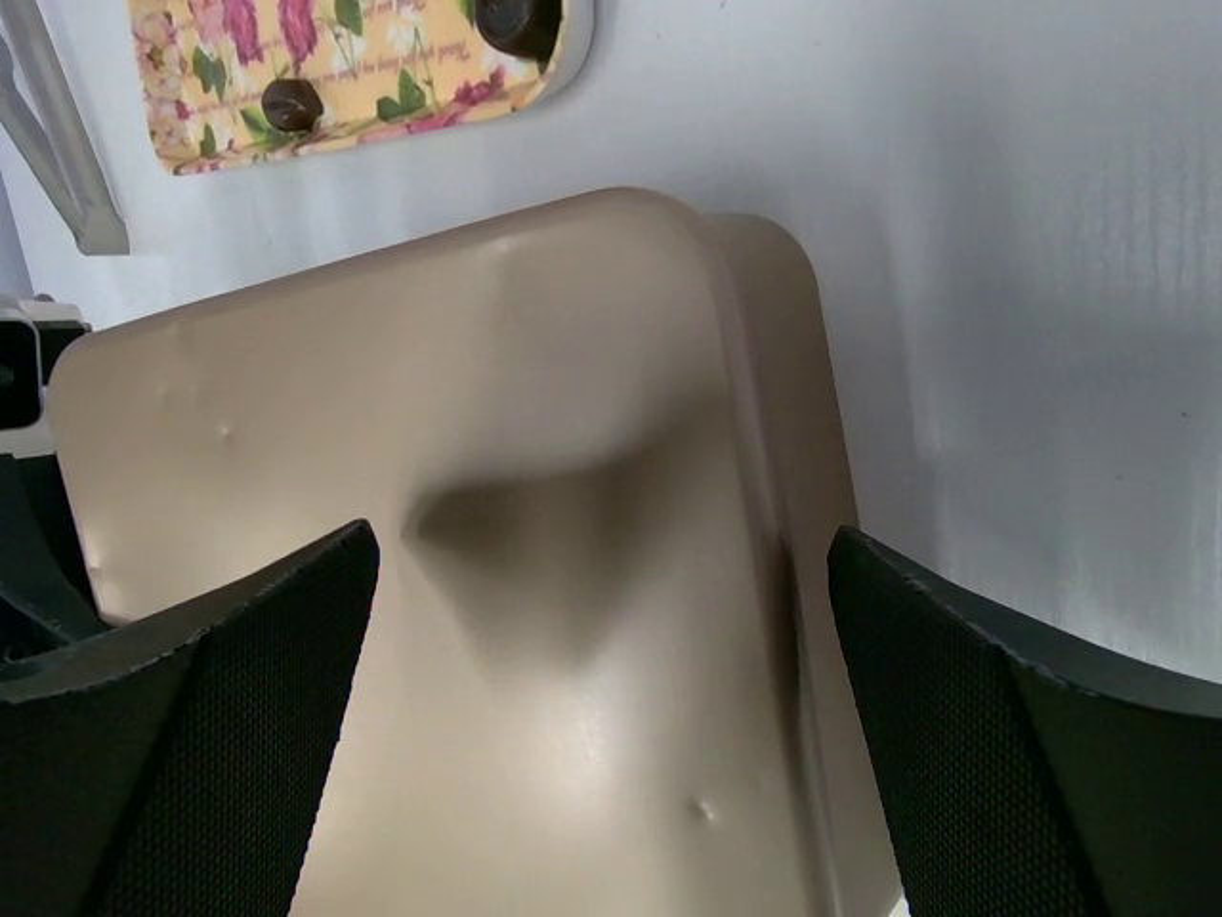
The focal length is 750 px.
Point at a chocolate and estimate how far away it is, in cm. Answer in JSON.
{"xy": [291, 100], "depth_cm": 28.1}
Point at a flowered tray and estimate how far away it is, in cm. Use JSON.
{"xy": [396, 67], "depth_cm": 24.7}
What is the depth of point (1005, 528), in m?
0.15
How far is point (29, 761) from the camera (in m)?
0.06
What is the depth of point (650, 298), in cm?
12.3
